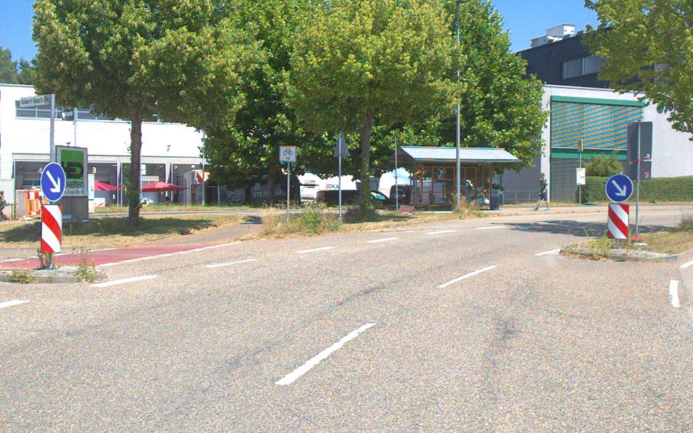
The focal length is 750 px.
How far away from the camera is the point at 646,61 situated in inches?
934

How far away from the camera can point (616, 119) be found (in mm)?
48500

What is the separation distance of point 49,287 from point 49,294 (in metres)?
1.60

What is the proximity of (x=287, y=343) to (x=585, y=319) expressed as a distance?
3.97 m

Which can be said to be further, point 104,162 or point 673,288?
point 104,162

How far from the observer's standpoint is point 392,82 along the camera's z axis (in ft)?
76.8

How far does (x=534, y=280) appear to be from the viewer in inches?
500

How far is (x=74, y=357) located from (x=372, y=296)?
4823 millimetres

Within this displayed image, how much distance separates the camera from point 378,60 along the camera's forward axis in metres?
23.3

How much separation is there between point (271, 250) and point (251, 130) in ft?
63.9

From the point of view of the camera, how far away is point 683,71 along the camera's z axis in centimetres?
2083

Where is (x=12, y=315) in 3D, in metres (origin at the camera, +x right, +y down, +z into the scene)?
(-3.82, 1.08, 8.60)

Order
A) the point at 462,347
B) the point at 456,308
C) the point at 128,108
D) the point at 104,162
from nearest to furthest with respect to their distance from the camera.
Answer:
the point at 462,347 → the point at 456,308 → the point at 128,108 → the point at 104,162

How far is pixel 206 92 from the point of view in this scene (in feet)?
74.2

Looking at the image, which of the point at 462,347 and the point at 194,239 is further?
the point at 194,239

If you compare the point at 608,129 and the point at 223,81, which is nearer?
the point at 223,81

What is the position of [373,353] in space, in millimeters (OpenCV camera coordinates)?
(258, 1230, 7078)

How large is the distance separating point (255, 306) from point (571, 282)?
5711 mm

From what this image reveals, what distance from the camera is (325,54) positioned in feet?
76.4

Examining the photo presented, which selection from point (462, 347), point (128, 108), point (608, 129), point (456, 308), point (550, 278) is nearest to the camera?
point (462, 347)

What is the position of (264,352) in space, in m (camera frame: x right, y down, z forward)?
(-0.76, 1.21, 7.01)

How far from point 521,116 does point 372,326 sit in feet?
102

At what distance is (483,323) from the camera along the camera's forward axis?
877 centimetres
